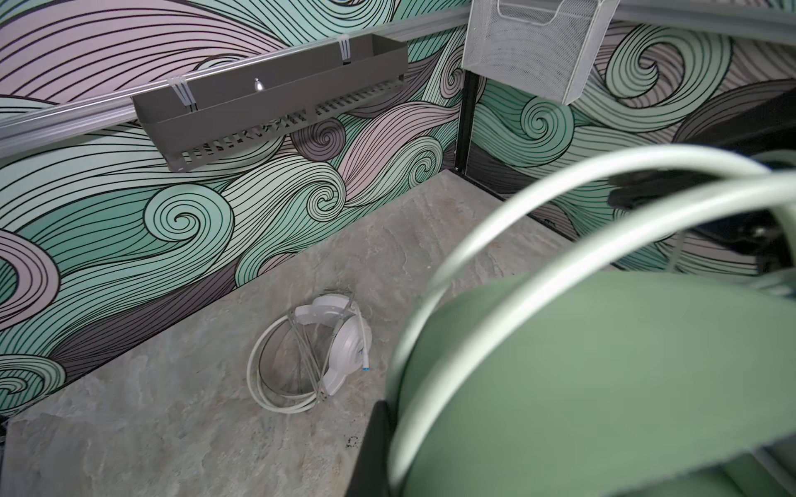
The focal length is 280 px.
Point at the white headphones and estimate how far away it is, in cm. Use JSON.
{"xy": [333, 311], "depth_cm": 51.5}
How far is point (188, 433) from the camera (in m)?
0.474
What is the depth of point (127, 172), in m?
0.455
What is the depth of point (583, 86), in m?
0.548
